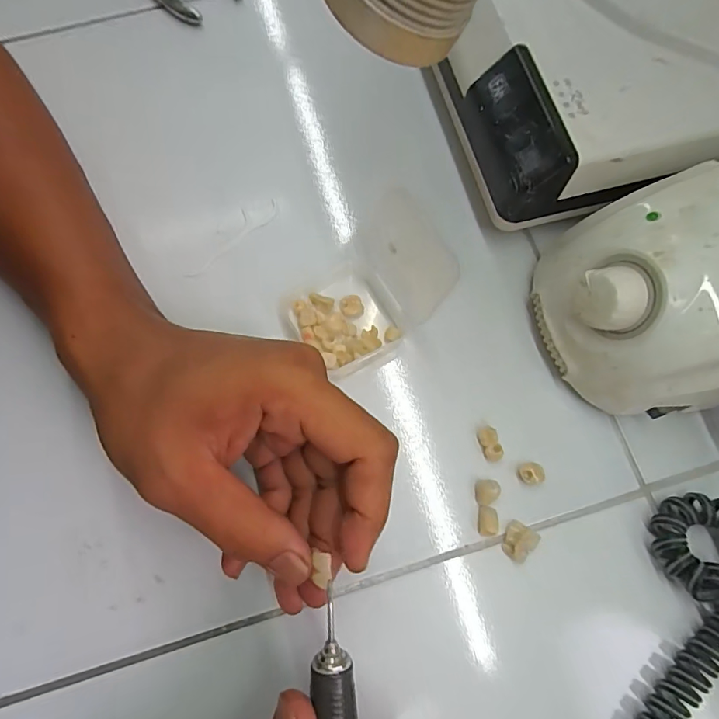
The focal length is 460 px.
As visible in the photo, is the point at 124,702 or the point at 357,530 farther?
the point at 124,702

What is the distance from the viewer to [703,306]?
189mm

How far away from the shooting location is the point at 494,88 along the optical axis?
0.238 m

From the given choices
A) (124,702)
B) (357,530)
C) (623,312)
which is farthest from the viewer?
(124,702)

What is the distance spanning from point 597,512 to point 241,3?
0.410 metres

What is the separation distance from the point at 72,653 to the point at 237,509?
4.99 inches

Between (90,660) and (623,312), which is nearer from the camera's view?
(623,312)

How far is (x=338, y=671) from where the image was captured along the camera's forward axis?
17.0cm

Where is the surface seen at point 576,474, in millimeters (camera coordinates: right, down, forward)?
(113, 60, 241)

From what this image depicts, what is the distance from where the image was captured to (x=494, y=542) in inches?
9.12

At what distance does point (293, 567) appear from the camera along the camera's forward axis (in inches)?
7.27

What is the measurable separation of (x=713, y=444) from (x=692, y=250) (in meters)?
0.114

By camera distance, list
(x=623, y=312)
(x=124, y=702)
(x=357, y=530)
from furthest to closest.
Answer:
(x=124, y=702) > (x=623, y=312) > (x=357, y=530)

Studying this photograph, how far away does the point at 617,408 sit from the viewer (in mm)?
230

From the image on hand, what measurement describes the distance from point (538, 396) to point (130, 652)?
0.240 m

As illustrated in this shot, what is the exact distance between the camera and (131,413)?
0.575 feet

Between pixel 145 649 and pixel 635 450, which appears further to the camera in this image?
pixel 635 450

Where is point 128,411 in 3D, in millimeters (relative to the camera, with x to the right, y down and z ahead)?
(-88, 20, 176)

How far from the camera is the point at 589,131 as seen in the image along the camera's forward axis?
0.217 m

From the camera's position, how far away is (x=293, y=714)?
16.3 centimetres

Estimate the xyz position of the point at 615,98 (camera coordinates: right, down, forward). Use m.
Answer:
(0.123, -0.125, 0.222)

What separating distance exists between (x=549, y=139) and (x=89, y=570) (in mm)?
306

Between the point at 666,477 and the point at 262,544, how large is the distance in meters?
0.206
